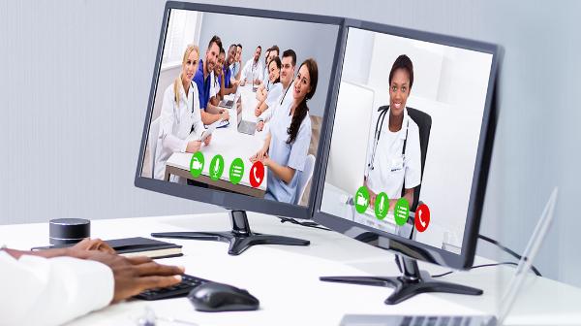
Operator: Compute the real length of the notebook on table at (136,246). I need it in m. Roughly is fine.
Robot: 0.2
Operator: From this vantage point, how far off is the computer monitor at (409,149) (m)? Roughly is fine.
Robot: 1.8
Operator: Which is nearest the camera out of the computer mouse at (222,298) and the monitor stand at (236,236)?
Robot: computer mouse
